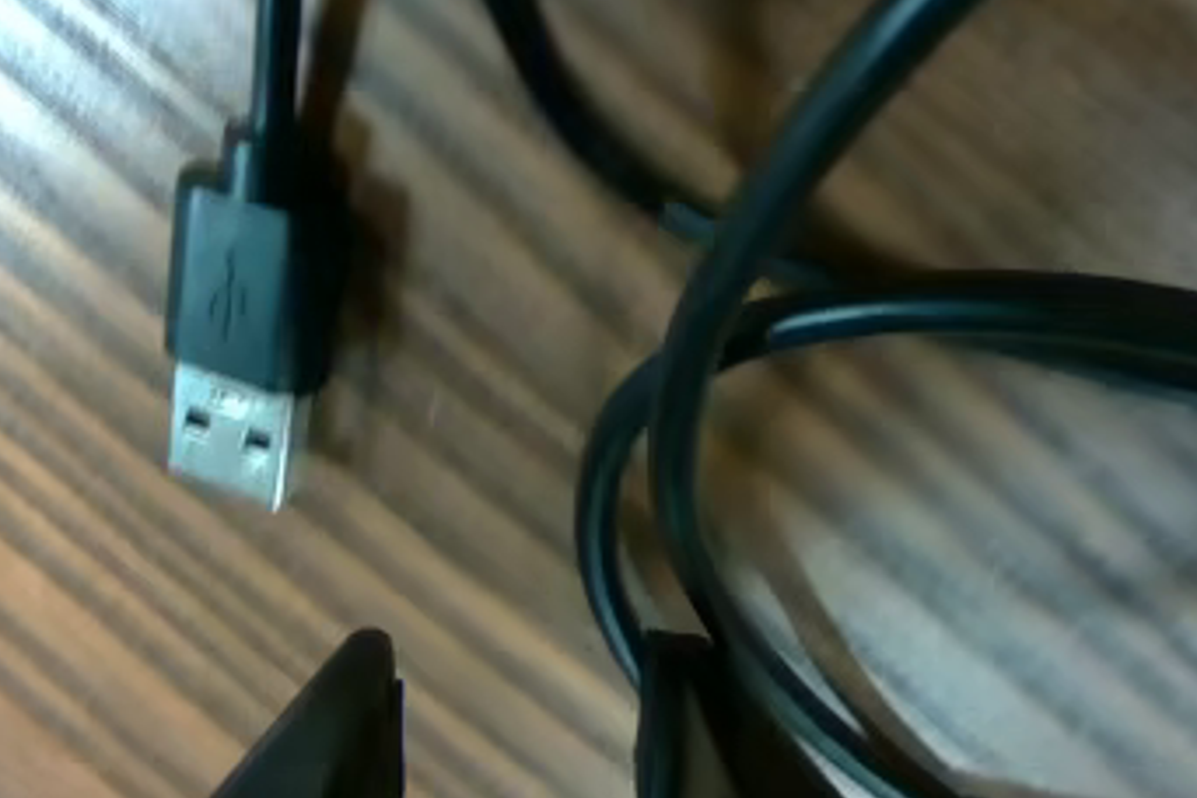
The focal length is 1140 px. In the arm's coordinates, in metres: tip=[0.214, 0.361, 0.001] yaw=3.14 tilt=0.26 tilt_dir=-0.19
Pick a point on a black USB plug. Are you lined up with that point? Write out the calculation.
Black USB plug: pixel (260, 222)
Going straight down, the gripper lands at: (567, 595)
Offset right in the image ≈ -0.024 m
Offset up in the image ≈ 0.037 m
Image right, in the arm's axes = (cos(yaw), sin(yaw)) = (cos(3.14), sin(3.14)) = (-1.000, 0.002)
Image up, in the arm's axes = (-sin(yaw), cos(yaw)) = (-0.002, -1.000)
Move = offset right × image right + offset up × image up = -0.024 × (-1.000, 0.002) + 0.037 × (-0.002, -1.000) = (0.024, -0.037) m
New position = tip + move = (0.214, 0.361) + (0.024, -0.037) = (0.238, 0.324) m
Length of the move = √(0.024² + (-0.037)²) = 0.044 m
Lined up (within 0.02 m)? 0.044 ≥ 0.02, so no
